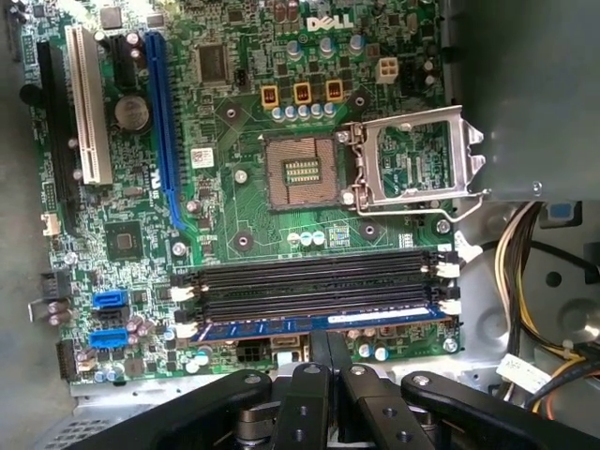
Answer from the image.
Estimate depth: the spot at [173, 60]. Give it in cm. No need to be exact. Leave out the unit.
22

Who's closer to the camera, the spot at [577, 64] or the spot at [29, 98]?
spot at [577, 64]

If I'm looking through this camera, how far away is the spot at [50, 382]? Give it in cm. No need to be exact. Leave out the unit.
22

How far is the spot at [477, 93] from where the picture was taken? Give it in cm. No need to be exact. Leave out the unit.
19

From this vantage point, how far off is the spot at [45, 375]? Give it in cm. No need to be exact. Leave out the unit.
22

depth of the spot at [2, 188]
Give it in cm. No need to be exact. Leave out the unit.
20

